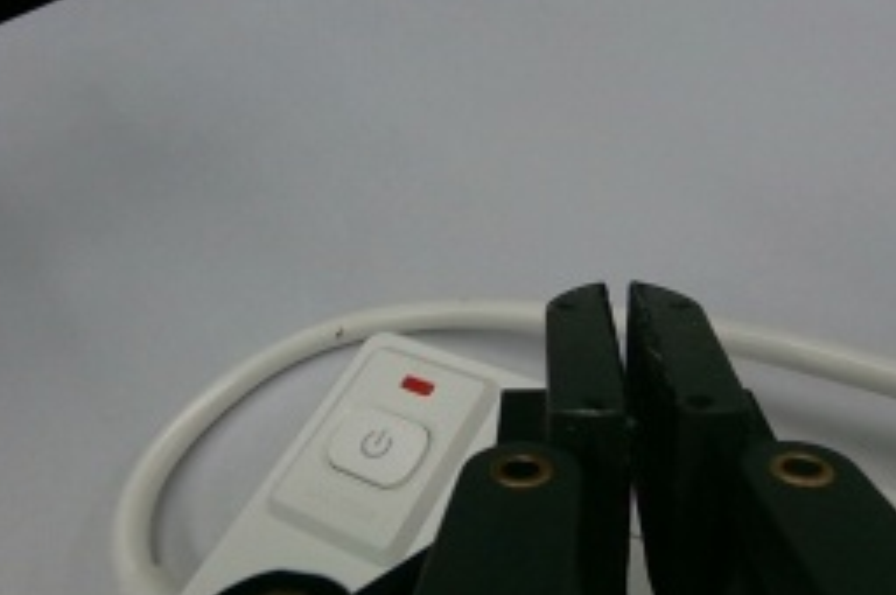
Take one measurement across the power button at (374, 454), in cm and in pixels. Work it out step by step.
Real size ≈ 1.3 cm
Edge pixels: (364, 481), (391, 413)
Size in pixels = √((391 - 364)² + (481 - 413)²) = 73 px
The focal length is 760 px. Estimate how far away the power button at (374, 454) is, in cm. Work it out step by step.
Distance from the camera = focal length · real size / size in pixels = 760 · 1.3 / 73 = 13.5 cm
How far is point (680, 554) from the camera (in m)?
0.077
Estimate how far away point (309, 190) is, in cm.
23.0
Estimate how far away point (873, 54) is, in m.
0.233
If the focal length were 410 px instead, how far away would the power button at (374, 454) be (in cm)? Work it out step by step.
Distance from the camera = focal length · real size / size in pixels = 410 · 1.3 / 73 = 7.3 cm
